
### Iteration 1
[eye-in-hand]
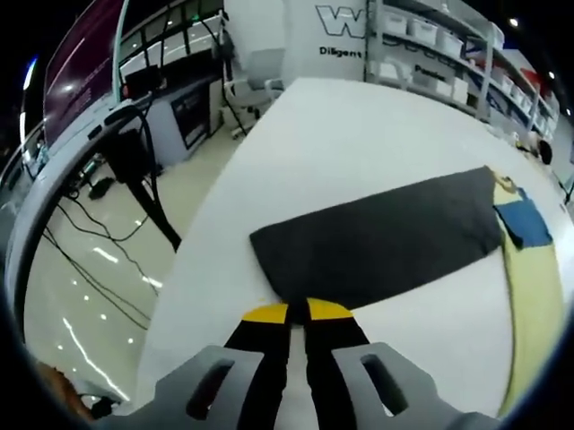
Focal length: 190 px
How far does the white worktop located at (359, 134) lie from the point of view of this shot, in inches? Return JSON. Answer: {"estimate_in": 11.5}
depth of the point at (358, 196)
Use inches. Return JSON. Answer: {"estimate_in": 7.6}

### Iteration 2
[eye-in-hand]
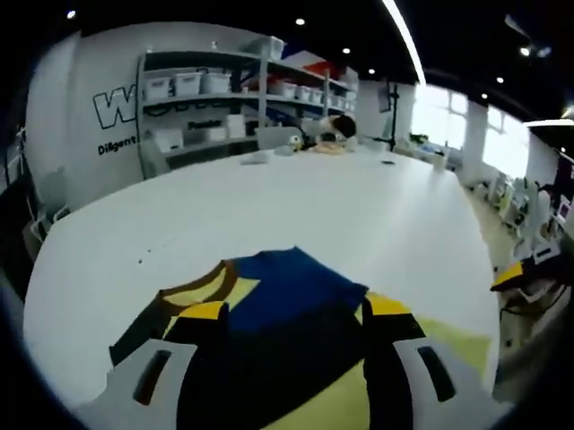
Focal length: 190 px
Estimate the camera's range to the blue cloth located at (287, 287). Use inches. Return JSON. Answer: {"estimate_in": 9.8}
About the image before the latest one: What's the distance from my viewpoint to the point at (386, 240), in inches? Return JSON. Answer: {"estimate_in": 6.0}
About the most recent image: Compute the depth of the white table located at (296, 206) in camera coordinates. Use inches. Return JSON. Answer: {"estimate_in": 18.6}
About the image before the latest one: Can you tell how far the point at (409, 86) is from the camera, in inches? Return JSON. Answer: {"estimate_in": 54.4}
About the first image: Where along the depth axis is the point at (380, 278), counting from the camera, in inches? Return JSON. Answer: {"estimate_in": 5.2}
